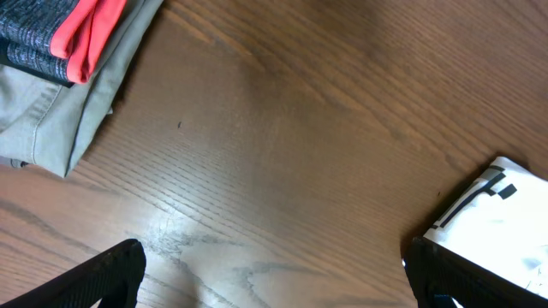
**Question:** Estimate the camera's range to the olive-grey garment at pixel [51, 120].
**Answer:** roughly 0.230m

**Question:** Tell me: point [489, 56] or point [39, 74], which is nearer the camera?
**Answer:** point [39, 74]

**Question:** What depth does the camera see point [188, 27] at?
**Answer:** roughly 0.281m

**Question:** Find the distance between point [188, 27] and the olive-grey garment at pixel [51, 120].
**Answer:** roughly 0.150m

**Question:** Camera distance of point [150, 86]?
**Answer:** roughly 0.283m

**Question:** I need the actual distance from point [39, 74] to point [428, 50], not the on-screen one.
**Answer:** roughly 0.381m

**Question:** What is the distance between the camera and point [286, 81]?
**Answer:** roughly 0.301m

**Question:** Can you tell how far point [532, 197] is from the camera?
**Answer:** roughly 0.329m

